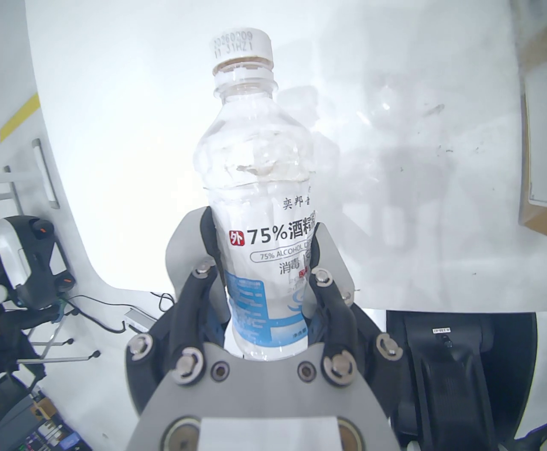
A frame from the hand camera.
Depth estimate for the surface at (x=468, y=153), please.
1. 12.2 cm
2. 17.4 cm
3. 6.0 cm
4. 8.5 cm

1.

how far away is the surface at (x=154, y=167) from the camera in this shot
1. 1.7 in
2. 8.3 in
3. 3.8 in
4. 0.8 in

2.

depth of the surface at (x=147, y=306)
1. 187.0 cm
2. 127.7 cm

2.

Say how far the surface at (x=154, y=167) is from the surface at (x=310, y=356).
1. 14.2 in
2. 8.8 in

2.

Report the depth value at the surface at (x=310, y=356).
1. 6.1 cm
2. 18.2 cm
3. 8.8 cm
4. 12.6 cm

1.

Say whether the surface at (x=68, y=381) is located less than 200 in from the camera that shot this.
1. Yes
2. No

1.

